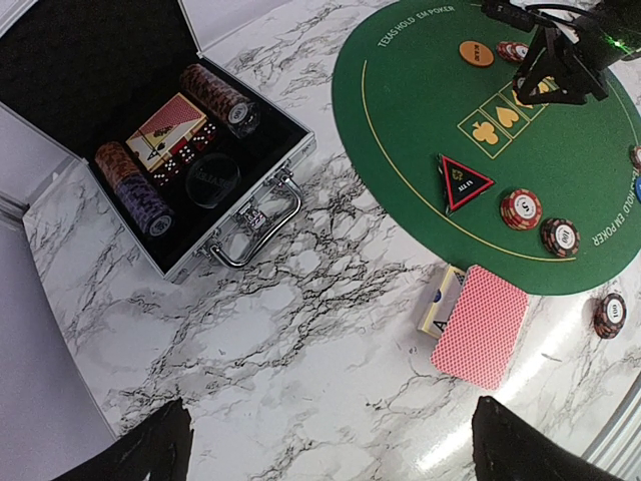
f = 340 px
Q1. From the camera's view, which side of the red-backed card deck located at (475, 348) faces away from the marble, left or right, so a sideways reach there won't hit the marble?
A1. right

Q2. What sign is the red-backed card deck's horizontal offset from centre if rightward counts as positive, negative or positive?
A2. positive

